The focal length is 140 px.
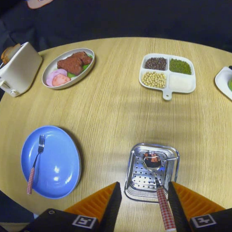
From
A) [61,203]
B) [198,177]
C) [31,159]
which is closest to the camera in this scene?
[198,177]

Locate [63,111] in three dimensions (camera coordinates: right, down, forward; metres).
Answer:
(-0.146, -0.016, 0.360)

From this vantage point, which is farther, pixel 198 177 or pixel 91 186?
pixel 91 186

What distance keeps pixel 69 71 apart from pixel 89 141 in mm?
260

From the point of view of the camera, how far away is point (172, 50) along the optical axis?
38.6 cm

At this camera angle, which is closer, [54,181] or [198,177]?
[198,177]

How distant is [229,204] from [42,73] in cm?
75.7

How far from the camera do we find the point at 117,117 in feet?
1.041

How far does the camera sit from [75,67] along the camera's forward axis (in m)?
0.394

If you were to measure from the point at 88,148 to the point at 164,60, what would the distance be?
0.338m

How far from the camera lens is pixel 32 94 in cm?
42.9

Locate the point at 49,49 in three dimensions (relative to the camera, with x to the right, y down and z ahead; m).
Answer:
(-0.364, -0.394, 0.561)

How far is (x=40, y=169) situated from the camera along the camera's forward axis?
0.296 meters

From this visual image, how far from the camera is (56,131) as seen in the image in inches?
12.61

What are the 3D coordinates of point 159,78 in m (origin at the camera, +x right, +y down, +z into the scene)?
(0.106, -0.114, 0.326)

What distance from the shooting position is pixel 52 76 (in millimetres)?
413

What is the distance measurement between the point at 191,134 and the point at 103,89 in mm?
256

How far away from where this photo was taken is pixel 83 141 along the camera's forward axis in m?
0.310

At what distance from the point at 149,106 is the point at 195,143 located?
0.462 ft

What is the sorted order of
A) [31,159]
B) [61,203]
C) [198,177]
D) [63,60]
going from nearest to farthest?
[198,177] → [61,203] → [31,159] → [63,60]

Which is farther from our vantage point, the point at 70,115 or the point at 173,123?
the point at 70,115

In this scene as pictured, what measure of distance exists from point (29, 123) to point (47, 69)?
8.76 inches

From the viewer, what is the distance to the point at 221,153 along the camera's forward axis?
22.3 centimetres
